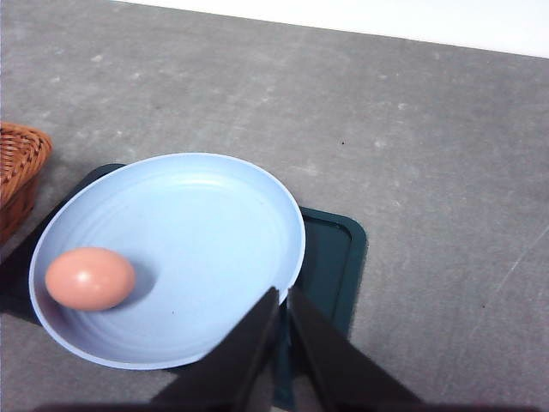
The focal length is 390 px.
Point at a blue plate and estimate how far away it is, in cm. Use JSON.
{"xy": [208, 229], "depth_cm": 32.5}
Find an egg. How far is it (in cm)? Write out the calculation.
Location: (87, 278)
Edge pixels: (90, 247), (90, 310)
Size in pixels = 310 - 247 = 63 px
Real size ≈ 4.2 cm
Distance from the camera = focal length × real size / size in pixels = 390 × 4.2 / 63 = 26.0 cm
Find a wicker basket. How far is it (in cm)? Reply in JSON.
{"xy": [26, 146], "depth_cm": 33.1}
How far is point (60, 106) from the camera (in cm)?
46.7
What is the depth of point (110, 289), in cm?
25.4
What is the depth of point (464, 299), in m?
0.297
